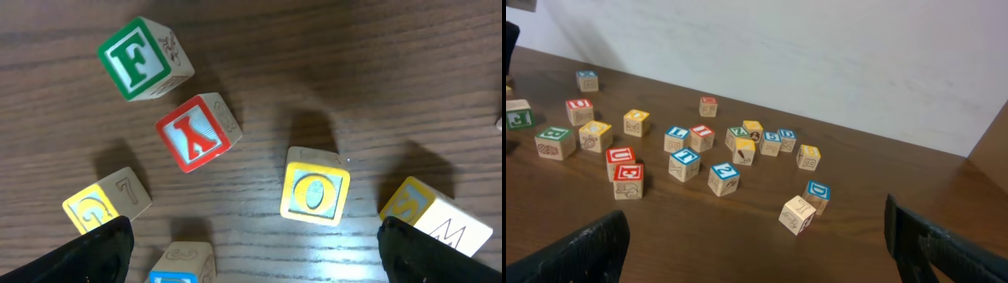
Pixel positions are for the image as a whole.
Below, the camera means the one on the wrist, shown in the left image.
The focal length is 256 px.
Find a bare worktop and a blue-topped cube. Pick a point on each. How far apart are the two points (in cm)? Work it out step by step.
Bare worktop: at (369, 72), depth: about 13.5 cm
Blue-topped cube: at (182, 263), depth: about 15.3 cm
Offset across the image: about 15.2 cm
Depth offset = 15.3 - 13.5 = 1.8 cm
Total distance = sqrt(offset across the image^2 + depth offset^2) = sqrt(15.2^2 + 1.8^2) = 15.3 cm
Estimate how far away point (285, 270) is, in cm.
16.9
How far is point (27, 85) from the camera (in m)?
0.17
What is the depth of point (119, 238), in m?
0.09
